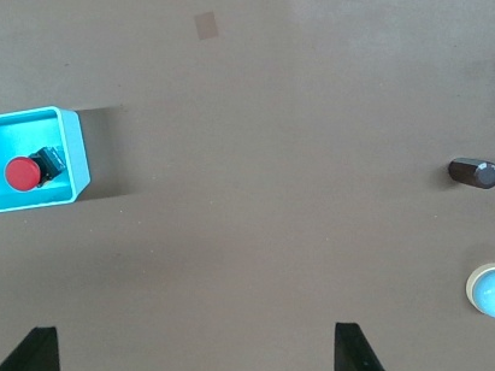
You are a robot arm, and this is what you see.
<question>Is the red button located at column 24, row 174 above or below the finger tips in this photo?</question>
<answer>Above.</answer>
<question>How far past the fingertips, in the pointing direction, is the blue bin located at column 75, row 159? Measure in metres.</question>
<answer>0.379 metres.</answer>
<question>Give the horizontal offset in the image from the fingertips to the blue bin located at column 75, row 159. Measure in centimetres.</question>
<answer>Left 16.8 centimetres.</answer>
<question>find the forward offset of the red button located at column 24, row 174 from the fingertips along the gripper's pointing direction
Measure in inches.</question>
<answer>13.6 inches.</answer>
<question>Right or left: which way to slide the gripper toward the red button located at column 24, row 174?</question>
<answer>Left.</answer>
